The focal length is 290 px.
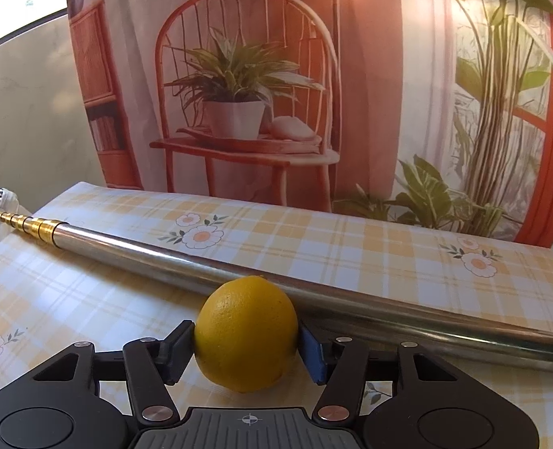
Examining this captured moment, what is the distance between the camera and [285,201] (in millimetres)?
651

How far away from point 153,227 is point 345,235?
19.8 centimetres

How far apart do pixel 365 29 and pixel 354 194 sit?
12.76 inches

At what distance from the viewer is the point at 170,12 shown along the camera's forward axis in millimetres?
493

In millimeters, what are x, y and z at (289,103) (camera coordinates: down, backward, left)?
(-232, -539, -28)

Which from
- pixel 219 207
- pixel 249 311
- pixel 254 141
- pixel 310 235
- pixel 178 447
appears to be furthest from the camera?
pixel 254 141

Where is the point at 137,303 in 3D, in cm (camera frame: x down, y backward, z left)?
(5.9, -20.6, 10.6)

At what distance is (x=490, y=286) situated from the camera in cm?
20.9

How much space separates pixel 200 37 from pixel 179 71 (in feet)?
0.314

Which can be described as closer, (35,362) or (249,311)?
(249,311)

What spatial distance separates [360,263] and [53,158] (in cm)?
119.0

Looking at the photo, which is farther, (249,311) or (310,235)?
(310,235)

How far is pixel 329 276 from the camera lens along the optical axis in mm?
230

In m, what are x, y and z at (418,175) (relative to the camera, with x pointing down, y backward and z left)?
(-0.096, -0.512, -0.265)

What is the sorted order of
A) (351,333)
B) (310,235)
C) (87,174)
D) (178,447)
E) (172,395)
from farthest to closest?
(87,174) > (310,235) > (351,333) > (172,395) > (178,447)

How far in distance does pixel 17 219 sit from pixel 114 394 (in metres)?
0.342

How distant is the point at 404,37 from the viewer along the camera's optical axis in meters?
0.390

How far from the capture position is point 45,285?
0.223m

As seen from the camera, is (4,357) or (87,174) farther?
(87,174)

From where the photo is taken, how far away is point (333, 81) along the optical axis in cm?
48.7

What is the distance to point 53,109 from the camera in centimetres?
83.1

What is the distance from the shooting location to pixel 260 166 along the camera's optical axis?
0.634 metres

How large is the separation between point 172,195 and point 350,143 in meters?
0.340
